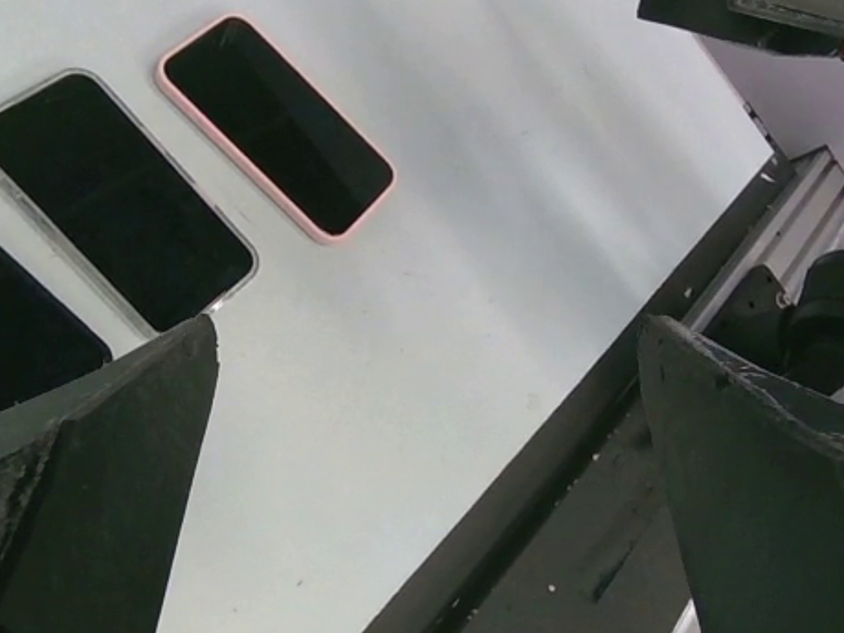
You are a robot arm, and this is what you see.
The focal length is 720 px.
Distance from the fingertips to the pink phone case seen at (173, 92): 0.33 meters.
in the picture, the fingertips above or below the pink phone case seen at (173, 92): Below.
